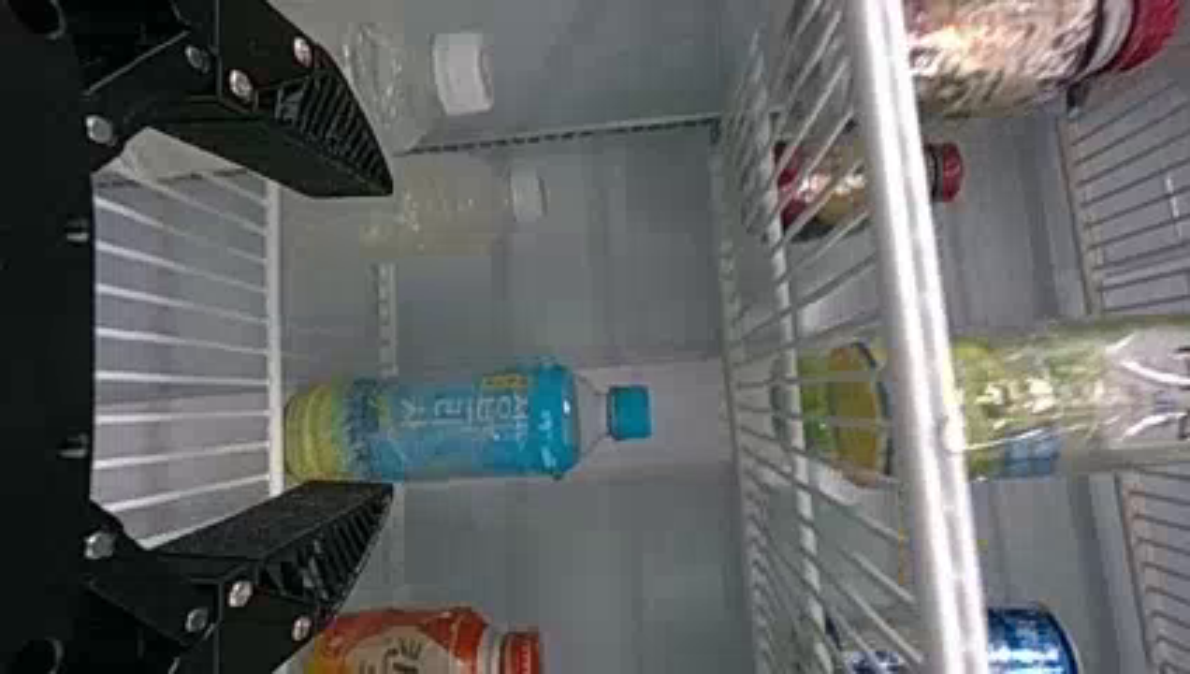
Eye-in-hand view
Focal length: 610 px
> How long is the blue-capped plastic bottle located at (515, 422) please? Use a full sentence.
The length of the blue-capped plastic bottle located at (515, 422) is about 0.201 m.
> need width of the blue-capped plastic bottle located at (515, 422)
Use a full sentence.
To fit around the blue-capped plastic bottle located at (515, 422), the fingers should spread 0.050 m.
